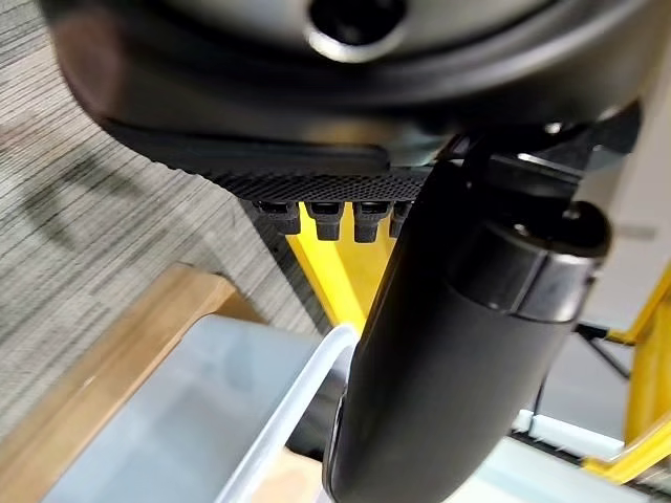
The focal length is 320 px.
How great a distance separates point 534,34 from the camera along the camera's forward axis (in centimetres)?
4.0

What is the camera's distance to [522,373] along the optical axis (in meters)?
0.068

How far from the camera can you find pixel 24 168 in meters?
0.478

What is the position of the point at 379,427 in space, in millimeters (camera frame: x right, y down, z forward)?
(7, 43, 85)

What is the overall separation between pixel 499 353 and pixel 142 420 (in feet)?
1.812

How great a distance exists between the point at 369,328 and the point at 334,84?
58 millimetres

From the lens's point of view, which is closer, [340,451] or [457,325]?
[457,325]

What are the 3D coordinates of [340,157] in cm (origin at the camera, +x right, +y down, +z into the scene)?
(-0.2, -2.1, 6.2)

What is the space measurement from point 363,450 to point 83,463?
0.564m

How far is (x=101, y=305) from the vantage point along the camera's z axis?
61.3 cm

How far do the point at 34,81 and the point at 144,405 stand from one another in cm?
50.5

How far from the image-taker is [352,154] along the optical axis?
61mm

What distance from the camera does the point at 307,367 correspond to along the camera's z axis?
1.337 ft

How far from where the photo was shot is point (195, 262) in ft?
2.477

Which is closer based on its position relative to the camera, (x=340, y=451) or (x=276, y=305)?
(x=340, y=451)

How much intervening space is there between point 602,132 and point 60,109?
2.299ft

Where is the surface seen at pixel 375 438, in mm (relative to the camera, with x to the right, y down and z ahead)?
(7, 47, 87)

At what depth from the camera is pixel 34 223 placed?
50.4 cm

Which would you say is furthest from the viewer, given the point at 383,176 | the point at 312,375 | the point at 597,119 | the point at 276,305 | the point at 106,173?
the point at 276,305

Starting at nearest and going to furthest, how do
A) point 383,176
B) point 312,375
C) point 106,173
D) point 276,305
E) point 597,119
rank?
1. point 597,119
2. point 383,176
3. point 312,375
4. point 106,173
5. point 276,305

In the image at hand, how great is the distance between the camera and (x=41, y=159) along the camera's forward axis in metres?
0.492

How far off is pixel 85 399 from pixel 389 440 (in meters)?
0.633

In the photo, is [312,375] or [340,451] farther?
[312,375]
